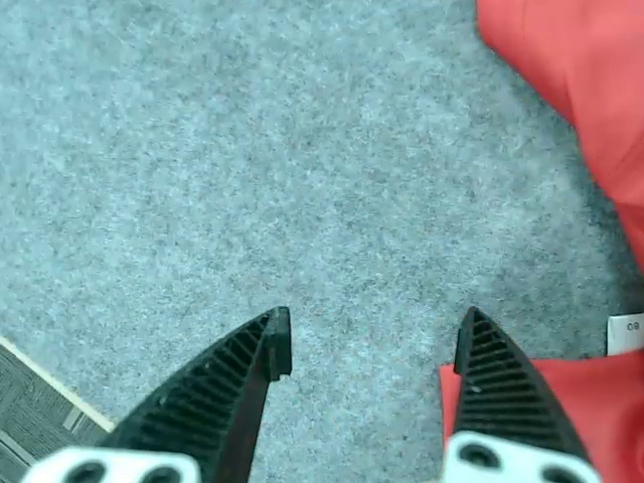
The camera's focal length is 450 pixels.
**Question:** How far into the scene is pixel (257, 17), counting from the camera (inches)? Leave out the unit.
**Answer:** 7.7

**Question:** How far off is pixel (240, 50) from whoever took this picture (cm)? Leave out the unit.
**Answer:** 19.8

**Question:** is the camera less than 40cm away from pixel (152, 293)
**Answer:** Yep

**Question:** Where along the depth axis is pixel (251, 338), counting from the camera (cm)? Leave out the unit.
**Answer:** 11.3

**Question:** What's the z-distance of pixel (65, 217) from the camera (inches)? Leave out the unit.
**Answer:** 8.6

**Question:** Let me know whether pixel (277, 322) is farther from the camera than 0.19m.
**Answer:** Nope

